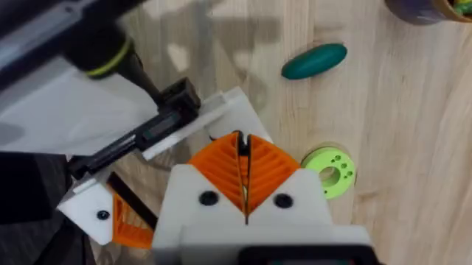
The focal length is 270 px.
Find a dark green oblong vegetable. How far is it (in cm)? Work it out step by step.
Pixel: (323, 57)
Opposite edges: (283, 75), (345, 48)
Apparent size = √((345 − 283)² + (75 − 48)²) = 68 px
Actual size ≈ 8.9 cm
Distance = focal length × actual size / apparent size = 270 × 8.9 / 68 = 35.3 cm
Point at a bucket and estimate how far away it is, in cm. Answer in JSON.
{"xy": [422, 12], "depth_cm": 33.3}
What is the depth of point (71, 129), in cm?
13.6
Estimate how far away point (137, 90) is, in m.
0.16
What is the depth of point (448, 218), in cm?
52.1
